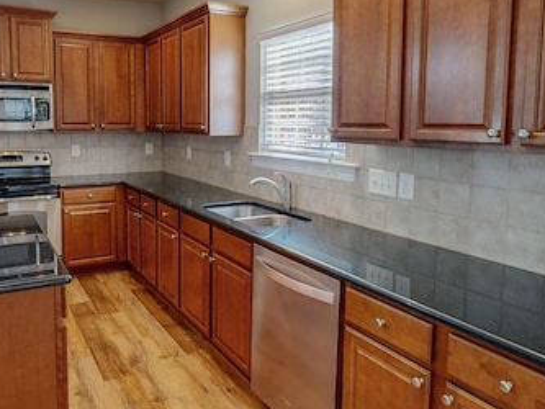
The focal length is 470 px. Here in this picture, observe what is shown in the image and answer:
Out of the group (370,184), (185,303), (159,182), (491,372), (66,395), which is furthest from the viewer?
(159,182)

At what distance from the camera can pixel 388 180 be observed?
2418 millimetres

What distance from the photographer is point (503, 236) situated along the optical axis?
78.4 inches

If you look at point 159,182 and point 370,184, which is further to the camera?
point 159,182

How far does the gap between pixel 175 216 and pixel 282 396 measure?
1.47m

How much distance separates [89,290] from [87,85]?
6.42 ft

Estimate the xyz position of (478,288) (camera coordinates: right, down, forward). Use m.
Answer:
(0.69, 0.28, 1.74)

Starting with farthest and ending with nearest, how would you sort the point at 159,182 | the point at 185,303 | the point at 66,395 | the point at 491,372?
1. the point at 159,182
2. the point at 185,303
3. the point at 66,395
4. the point at 491,372

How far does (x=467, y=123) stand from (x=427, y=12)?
447mm

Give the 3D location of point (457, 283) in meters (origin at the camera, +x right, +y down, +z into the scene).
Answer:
(0.63, 0.27, 1.79)

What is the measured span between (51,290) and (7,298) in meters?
0.15

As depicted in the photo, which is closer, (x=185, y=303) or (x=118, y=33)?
(x=185, y=303)

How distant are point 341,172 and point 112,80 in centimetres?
285

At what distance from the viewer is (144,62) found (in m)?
4.55

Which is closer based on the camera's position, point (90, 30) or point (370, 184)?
point (370, 184)

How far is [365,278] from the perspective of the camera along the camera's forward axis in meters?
1.81

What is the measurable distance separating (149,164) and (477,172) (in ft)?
12.4

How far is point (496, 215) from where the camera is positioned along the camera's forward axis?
2001 mm

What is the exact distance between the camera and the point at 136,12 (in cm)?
479

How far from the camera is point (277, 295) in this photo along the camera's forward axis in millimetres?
2246

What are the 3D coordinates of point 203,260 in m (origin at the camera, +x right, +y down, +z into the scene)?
(-0.44, 0.34, 2.93)

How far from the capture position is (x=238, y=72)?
3440mm

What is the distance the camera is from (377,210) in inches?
98.5
